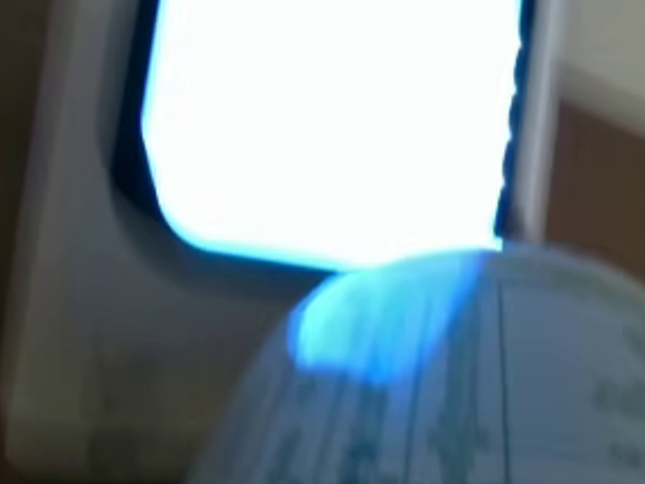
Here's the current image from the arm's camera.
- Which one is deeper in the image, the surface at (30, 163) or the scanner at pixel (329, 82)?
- The surface at (30, 163)
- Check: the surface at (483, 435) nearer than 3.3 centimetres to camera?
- No
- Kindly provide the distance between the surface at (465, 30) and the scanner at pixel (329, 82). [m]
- Approx. 0.028 metres
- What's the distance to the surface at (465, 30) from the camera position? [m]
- Approx. 0.129 metres
